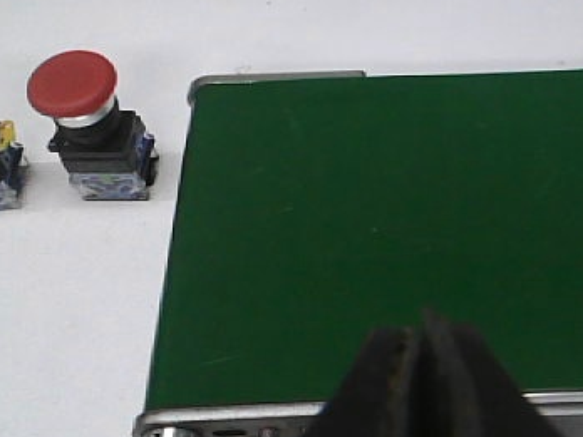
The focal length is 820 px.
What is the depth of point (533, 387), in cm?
28.6
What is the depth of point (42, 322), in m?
0.377
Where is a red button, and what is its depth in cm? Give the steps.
Position in the image: (72, 84)
Edge pixels: (27, 84), (114, 84)
Apparent size = 114 - 27 = 87 px
Actual size ≈ 3.7 cm
Distance from the camera = focal length · actual size / apparent size = 820 · 3.7 / 87 = 34.9 cm
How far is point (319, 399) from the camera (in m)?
0.284
